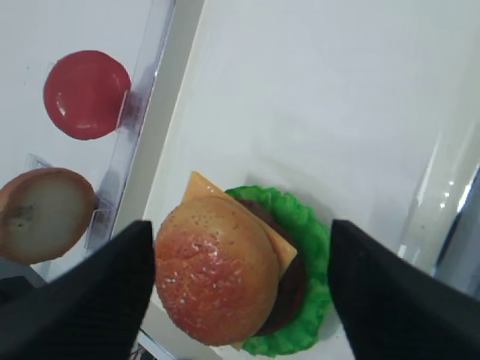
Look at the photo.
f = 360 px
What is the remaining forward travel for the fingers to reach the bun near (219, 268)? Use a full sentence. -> Projected onto the approach axis, the distance from the fingertips to the bun near (219, 268) comes to 2.2 in.
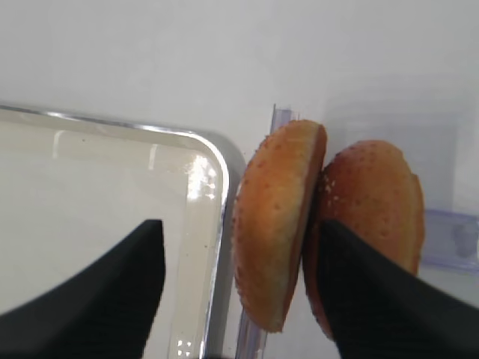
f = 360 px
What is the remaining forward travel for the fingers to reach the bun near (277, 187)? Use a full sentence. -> Projected onto the approach axis, the distance from the fingertips to the bun near (277, 187) comes to 0.5 in.
